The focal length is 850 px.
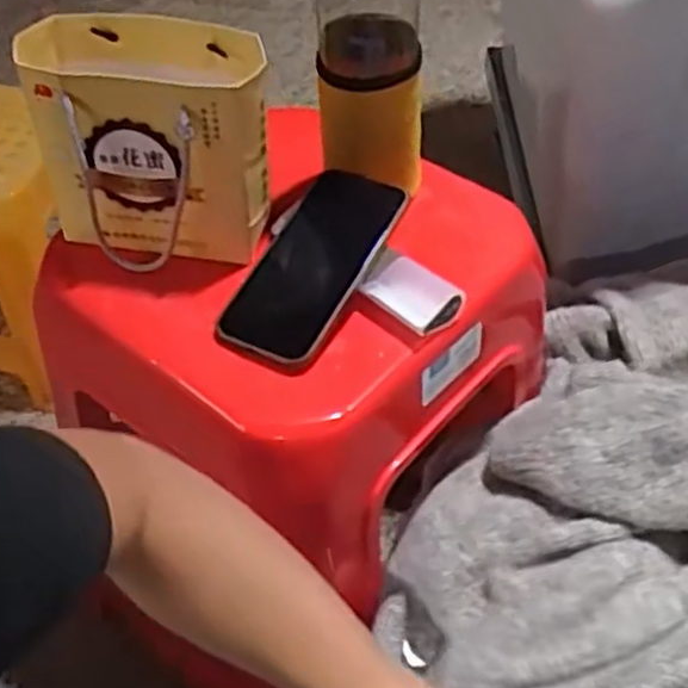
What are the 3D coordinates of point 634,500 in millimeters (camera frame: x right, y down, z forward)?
(199, 107, 591)

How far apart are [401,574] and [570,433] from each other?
0.166m

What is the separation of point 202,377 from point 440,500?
220 millimetres

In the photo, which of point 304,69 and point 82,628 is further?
point 304,69

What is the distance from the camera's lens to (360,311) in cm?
58.8

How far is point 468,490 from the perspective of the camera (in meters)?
0.678

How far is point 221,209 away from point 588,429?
0.312 m

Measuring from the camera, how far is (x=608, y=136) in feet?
2.920

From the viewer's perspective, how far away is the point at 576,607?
1.835 feet

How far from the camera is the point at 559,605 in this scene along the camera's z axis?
560mm

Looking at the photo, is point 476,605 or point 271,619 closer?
point 271,619

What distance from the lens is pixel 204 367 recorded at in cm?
59.0

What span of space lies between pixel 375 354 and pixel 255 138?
0.162 metres

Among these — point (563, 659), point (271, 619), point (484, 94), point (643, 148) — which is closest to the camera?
point (271, 619)

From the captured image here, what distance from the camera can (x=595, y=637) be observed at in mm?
548

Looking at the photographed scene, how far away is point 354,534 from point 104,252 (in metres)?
0.277

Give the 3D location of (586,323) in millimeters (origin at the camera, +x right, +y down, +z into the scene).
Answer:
(220, -19, 782)

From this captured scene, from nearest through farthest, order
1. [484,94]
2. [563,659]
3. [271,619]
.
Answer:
1. [271,619]
2. [563,659]
3. [484,94]

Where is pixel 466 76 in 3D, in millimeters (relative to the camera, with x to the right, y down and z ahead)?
(227, -495, 1584)

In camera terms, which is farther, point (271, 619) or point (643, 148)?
point (643, 148)

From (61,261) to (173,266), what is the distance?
86 mm

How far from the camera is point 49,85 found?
533mm

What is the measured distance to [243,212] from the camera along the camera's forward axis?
1.946 ft
